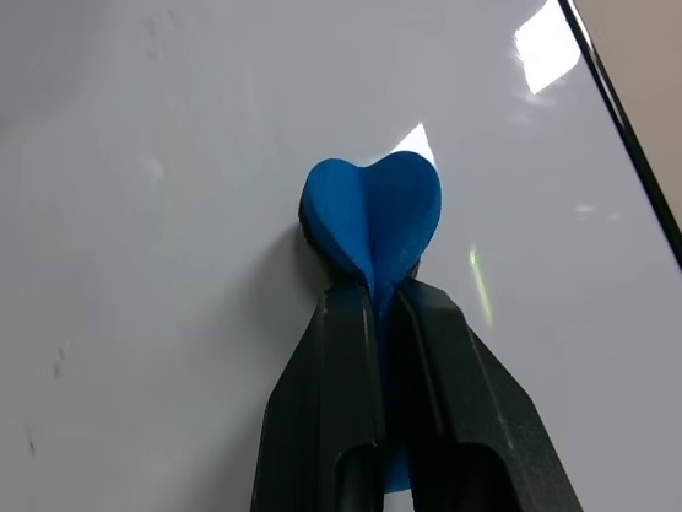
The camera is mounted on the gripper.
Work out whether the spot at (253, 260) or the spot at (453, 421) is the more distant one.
the spot at (253, 260)
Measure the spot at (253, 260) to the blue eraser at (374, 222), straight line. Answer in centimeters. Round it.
3 centimetres
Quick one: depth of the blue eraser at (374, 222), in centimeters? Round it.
10 centimetres
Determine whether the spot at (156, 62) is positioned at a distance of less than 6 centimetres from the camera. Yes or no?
no
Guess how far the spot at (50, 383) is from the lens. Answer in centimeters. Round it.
10 centimetres
